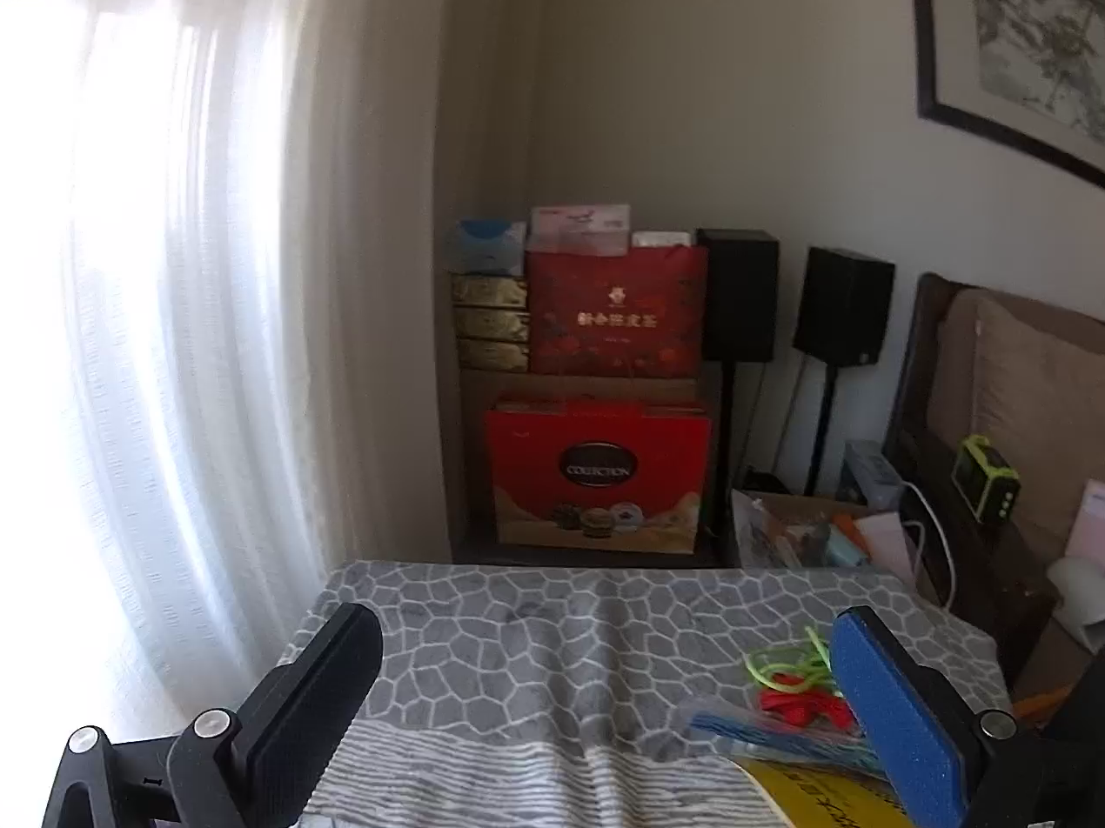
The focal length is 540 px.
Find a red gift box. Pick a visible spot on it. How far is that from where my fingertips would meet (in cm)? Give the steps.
Where the fingertips would meet: at (602, 597), depth ≈ 13.1 cm
Red gift box: at (631, 313), depth ≈ 80.4 cm
Forward = object depth − fingertip depth = 80.4 − 13.1 = 67.3 cm
Right of the fingertips ≈ 4.2 cm
Down from the fingertips ≈ -25.4 cm
Straight-line distance = √(forward² + right² + down²) = √(67.3² + 4.2² + (-25.4)²) = 72.1 cm
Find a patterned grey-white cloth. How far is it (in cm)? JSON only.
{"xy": [514, 820], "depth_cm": 27.6}
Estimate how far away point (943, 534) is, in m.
0.742
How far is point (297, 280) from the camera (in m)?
0.406
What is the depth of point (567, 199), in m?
1.075
